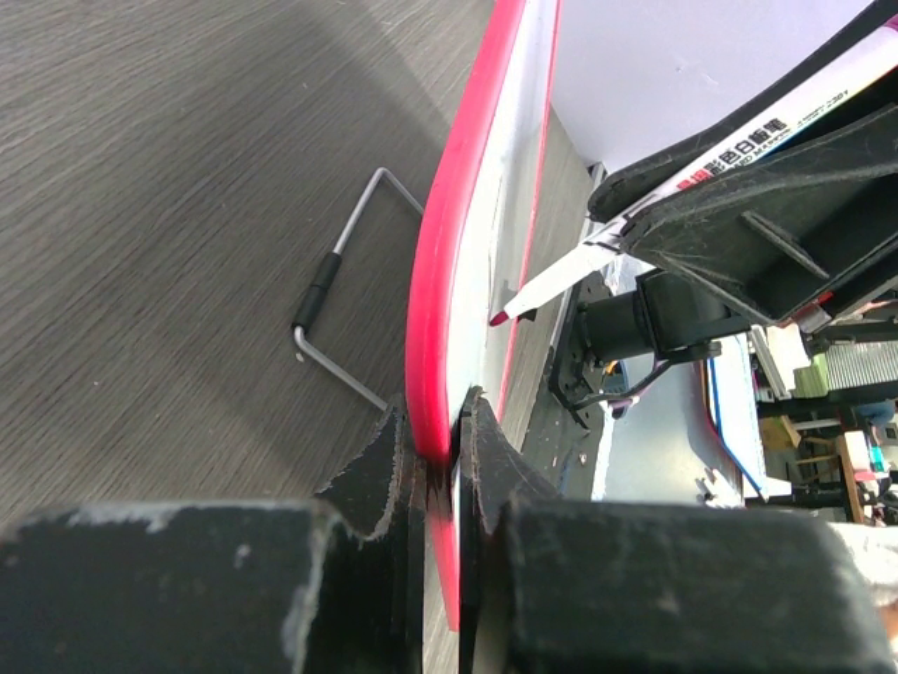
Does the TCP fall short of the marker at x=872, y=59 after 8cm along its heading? no
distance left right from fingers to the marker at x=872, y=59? right: 11.2cm
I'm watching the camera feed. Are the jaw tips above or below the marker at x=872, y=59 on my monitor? below
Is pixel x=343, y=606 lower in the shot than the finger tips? yes
